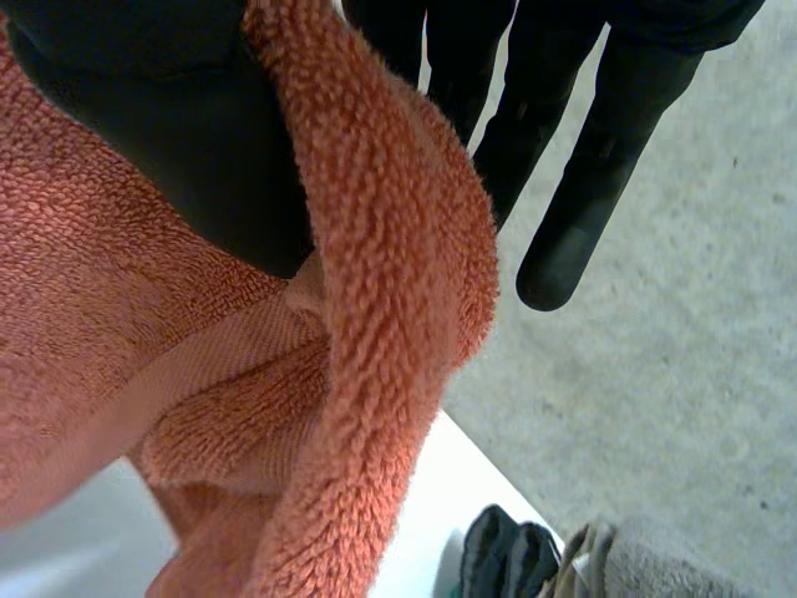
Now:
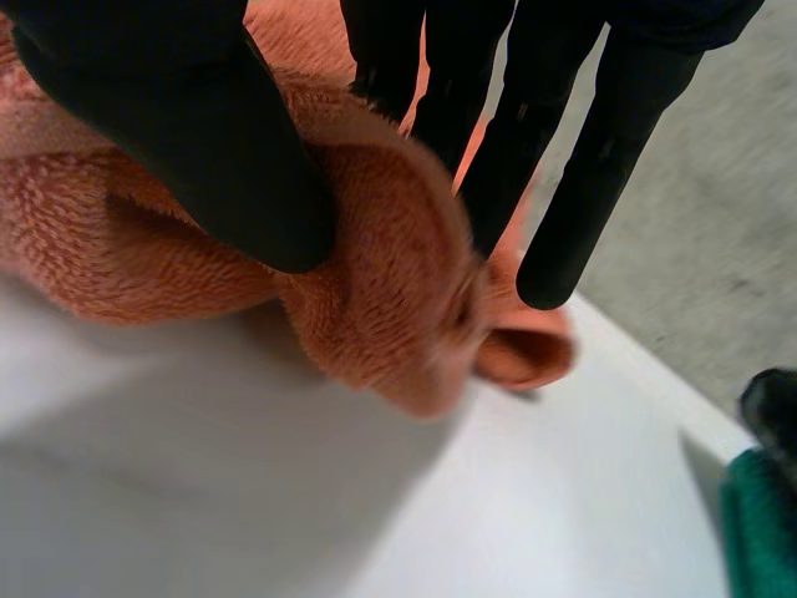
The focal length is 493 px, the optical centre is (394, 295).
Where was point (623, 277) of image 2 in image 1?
[466, 388]
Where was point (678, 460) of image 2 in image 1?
[435, 559]
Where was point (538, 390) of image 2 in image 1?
hidden
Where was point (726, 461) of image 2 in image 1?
hidden
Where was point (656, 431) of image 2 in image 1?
[430, 535]
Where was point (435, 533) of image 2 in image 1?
out of view
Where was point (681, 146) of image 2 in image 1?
[513, 295]
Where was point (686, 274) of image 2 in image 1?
[511, 393]
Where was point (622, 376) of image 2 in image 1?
[426, 485]
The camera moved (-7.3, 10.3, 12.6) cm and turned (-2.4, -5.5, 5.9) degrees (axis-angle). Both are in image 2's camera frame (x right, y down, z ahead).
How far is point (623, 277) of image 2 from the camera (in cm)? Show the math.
Same point in image 1: (466, 388)
Lens distortion: small
Corrected for the turn = (466, 388) rotated by (2.4, 5.5, -5.9) degrees = (523, 358)
Shift in x = 523 − 623 = -100 px
Pixels from centre = 523 − 394 = 129 px
Depth = (focal length × move right − pixels from centre × move ahead) / shift = (493 × (-7.3) − 129 × 12.6) / (-100) = (-3598.9 − 1625.4) / (-100) = -5224.3 / (-100) = 52.2 cm
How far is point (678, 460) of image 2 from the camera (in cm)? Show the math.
Same point in image 1: (435, 559)
Lens distortion: small
Corrected for the turn = (435, 559) rotated by (2.4, 5.5, -5.9) degrees = (508, 529)
Shift in x = 508 − 678 = -170 px
Pixels from centre = 508 − 394 = 114 px
Depth = (focal length × move right − pixels from centre × move ahead) / shift = (493 × (-7.3) − 114 × 12.6) / (-170) = (-3598.9 − 1436.4) / (-170) = -5035.3 / (-170) = 29.6 cm
